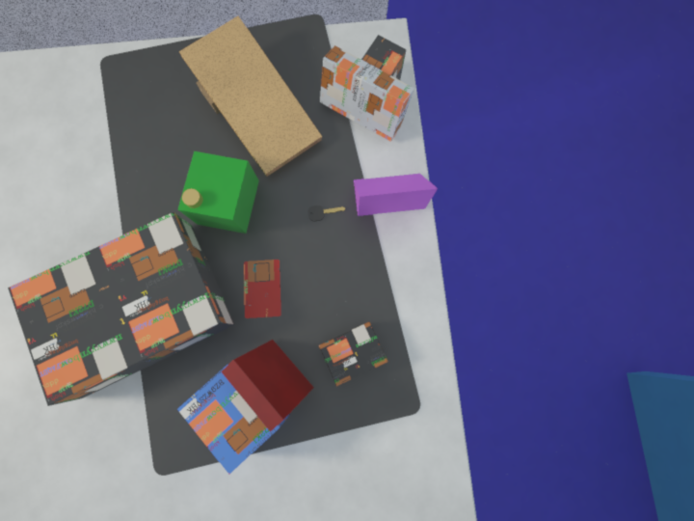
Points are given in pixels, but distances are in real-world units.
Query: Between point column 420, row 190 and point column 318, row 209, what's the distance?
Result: 167 mm
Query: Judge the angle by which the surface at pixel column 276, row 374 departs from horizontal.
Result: 72°
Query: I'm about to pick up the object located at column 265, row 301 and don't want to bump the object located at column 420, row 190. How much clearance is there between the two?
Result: 140 mm
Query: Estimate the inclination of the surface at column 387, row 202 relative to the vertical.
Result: 0°
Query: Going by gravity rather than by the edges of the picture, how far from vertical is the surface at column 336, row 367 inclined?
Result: 90°
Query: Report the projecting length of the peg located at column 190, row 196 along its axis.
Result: 13 mm
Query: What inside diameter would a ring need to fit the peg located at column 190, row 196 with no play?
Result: 23 mm
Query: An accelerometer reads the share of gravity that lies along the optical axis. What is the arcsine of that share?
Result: 79°
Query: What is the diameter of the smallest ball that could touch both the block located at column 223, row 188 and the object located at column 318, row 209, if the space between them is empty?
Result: 87 mm
